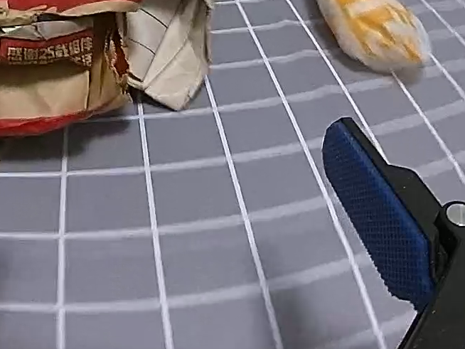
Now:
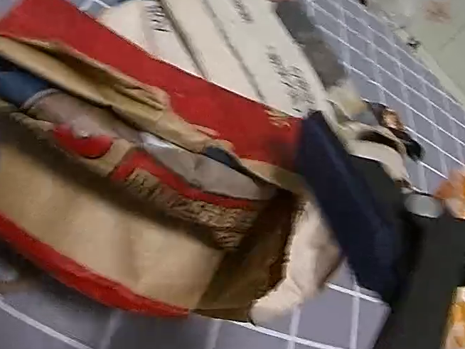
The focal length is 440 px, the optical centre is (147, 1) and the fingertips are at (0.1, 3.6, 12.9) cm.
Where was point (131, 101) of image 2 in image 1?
out of view
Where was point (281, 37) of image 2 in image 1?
out of view
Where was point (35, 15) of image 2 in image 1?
out of view
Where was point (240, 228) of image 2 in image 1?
[86, 50]
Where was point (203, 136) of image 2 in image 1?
[34, 12]
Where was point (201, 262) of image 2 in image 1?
[81, 81]
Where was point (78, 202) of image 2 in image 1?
out of view
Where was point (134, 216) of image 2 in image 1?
[28, 76]
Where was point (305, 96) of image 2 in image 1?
out of view
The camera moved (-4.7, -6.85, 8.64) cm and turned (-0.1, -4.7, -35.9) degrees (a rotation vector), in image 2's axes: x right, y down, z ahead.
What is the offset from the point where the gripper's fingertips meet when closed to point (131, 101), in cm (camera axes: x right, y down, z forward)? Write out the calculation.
Same point in image 1: out of view, so can't triangulate
Depth by eye ≈ 11.1 cm
Right of the camera = (x − centre x) × depth ÷ focal length = (131 − 147) × 11.1 ÷ 440 = -0.4 cm
Down from the camera = (y − centre y) × depth ÷ focal length = (101 − 1) × 11.1 ÷ 440 = 2.5 cm
From the fingertips = (right, down, depth) − fingertips = (-0.4, 2.5, 11.1) − (0.1, 3.6, 12.9) = (-0.5, -1.1, -1.8) cm
Is that point where the fingertips would close? maybe
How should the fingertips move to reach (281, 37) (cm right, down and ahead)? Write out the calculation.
Same point in image 1: out of view, so can't triangulate
Depth by eye ≈ 18.7 cm
Right of the camera ≈ 5.9 cm
Down from the camera ≈ 1.6 cm
From the fingertips = (right, down, depth) − fingertips = (5.9, 1.6, 18.7) − (0.1, 3.6, 12.9) = (5.8, -2.0, 5.8) cm
Is that point where the fingertips would close? no
